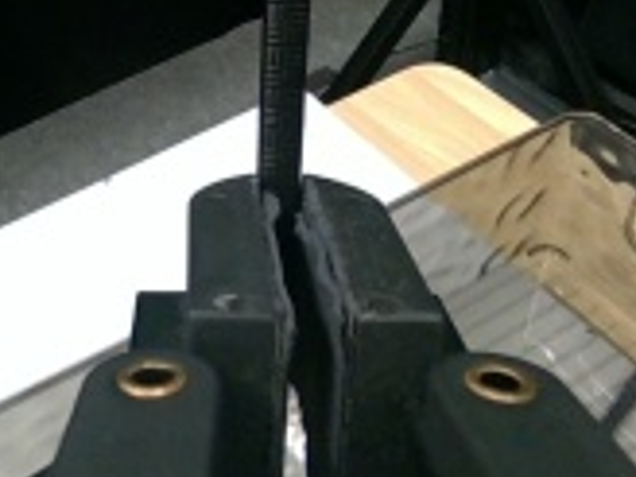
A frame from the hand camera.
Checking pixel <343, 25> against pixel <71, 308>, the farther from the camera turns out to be pixel <343, 25>.
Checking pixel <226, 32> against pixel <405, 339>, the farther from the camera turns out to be pixel <226, 32>.
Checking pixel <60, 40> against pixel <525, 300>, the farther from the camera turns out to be pixel <60, 40>.
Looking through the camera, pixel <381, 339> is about seven centimetres away.
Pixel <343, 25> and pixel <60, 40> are sixty-one centimetres apart.
